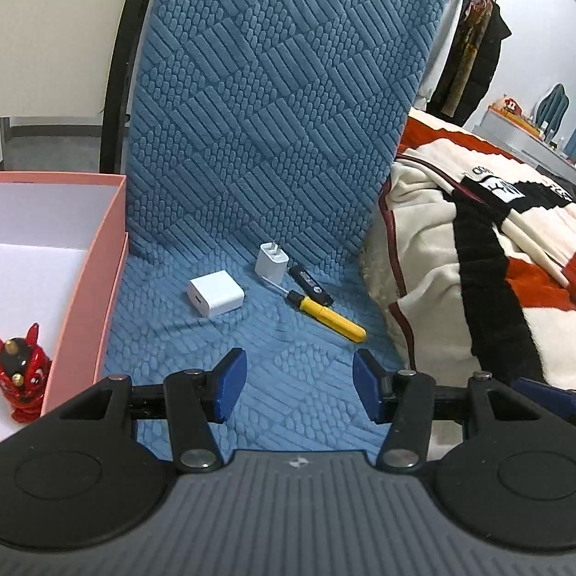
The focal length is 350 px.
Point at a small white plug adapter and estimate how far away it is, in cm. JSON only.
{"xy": [271, 262], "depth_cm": 46.4}
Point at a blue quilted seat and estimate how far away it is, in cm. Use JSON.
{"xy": [301, 355], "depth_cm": 40.2}
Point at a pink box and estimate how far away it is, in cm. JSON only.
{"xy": [85, 304], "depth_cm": 24.2}
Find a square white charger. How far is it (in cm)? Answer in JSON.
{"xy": [215, 293], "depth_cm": 40.2}
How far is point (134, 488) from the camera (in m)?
0.05
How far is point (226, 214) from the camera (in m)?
0.46
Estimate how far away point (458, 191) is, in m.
0.45
